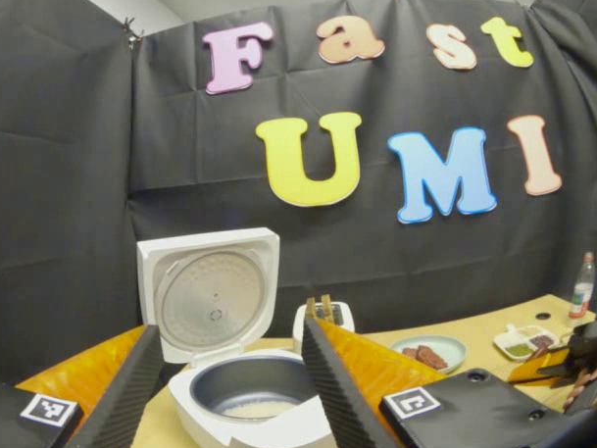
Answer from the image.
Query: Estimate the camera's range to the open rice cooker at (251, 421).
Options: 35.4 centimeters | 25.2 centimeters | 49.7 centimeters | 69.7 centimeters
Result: 35.4 centimeters
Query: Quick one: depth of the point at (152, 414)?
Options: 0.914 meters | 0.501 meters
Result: 0.501 meters
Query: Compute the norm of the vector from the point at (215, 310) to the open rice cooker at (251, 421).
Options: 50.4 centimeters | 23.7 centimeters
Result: 23.7 centimeters
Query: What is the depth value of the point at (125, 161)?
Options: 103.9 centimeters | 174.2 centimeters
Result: 103.9 centimeters
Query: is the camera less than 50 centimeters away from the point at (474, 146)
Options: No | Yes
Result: No
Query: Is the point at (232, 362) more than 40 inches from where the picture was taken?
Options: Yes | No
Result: No
